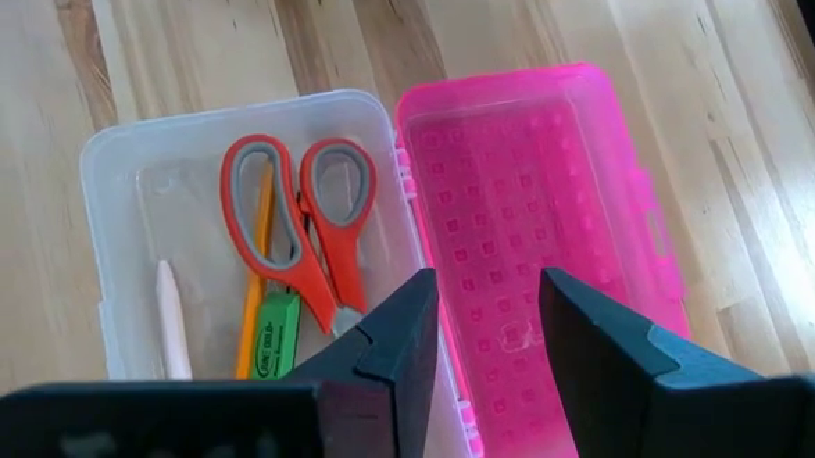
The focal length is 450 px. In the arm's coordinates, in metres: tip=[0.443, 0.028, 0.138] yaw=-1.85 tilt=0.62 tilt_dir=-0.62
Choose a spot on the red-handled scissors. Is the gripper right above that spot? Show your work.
Red-handled scissors: pixel (297, 272)
Going straight down, the gripper lands at: (411, 300)
Gap right in the picture ≈ -0.058 m
Gap up in the picture ≈ 0.013 m
Picture right, in the arm's axes = (cos(yaw), sin(yaw)) = (cos(-1.85), sin(-1.85)) = (-0.276, -0.961)
Picture up, in the arm's axes = (-sin(yaw), cos(yaw)) = (0.961, -0.276)
Move = gap right * picture right + gap up * picture up = -0.058 * (-0.276, -0.961) + 0.013 * (0.961, -0.276) = (0.029, 0.052) m
New position = tip + move = (0.443, 0.028) + (0.029, 0.052) = (0.472, 0.080) m
Distance to move = sqrt(0.029^2 + 0.052^2) = 0.060 m
Lined up (within 0.02 m)? 0.060 >= 0.02, so no
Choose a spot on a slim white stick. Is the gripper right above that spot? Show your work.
Slim white stick: pixel (177, 361)
Going straight down, the gripper lands at: (411, 300)
Gap right in the picture ≈ -0.111 m
Gap up in the picture ≈ -0.029 m
Picture right, in the arm's axes = (cos(yaw), sin(yaw)) = (cos(-1.85), sin(-1.85)) = (-0.276, -0.961)
Picture up, in the arm's axes = (-sin(yaw), cos(yaw)) = (0.961, -0.276)
Move = gap right * picture right + gap up * picture up = -0.111 * (-0.276, -0.961) + (-0.029) * (0.961, -0.276) = (0.003, 0.115) m
New position = tip + move = (0.443, 0.028) + (0.003, 0.115) = (0.446, 0.143) m
Distance to move = sqrt(0.003^2 + 0.115^2) = 0.115 m
Lined up (within 0.02 m)? 0.115 >= 0.02, so no
